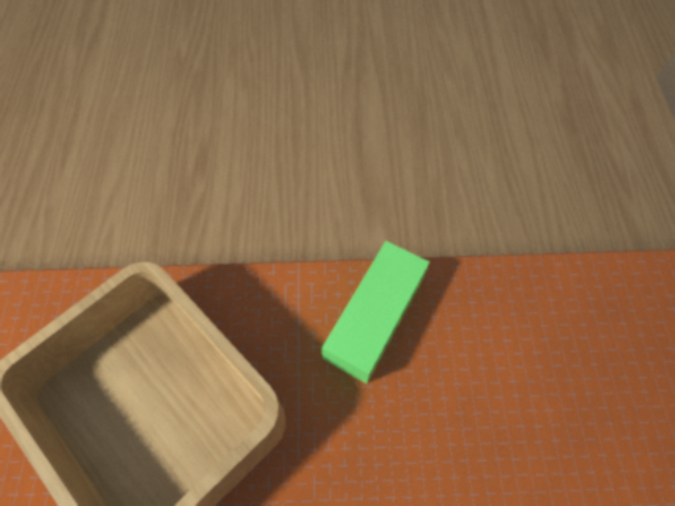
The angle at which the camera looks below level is 63 degrees.
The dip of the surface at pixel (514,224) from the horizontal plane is 0 degrees.
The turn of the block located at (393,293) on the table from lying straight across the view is 60 degrees.
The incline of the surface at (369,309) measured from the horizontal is 0 degrees.
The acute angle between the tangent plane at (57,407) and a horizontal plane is 0 degrees.
